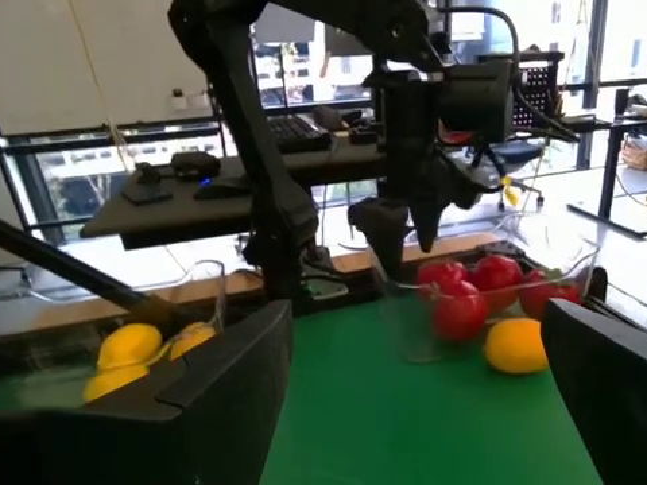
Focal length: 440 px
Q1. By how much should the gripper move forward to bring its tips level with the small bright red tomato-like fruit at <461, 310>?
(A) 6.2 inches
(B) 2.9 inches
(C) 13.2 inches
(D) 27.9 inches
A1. (C) 13.2 inches

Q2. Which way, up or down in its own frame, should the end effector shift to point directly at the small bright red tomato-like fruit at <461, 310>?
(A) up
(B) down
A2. (B) down

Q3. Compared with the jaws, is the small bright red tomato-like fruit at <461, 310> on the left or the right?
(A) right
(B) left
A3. (A) right

